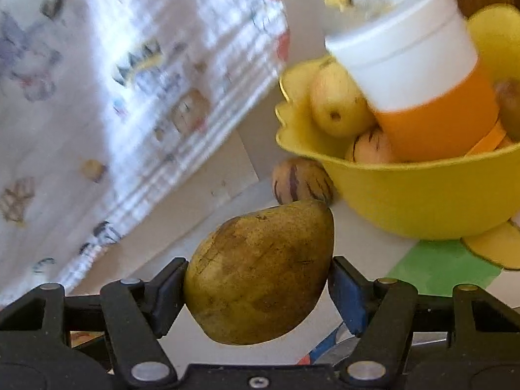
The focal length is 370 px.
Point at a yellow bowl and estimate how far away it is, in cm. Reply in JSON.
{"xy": [427, 196], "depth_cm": 17.4}
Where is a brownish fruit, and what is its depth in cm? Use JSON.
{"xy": [259, 272], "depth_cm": 11.5}
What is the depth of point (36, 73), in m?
0.201
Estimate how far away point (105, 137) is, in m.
0.231
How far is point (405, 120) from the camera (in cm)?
19.5
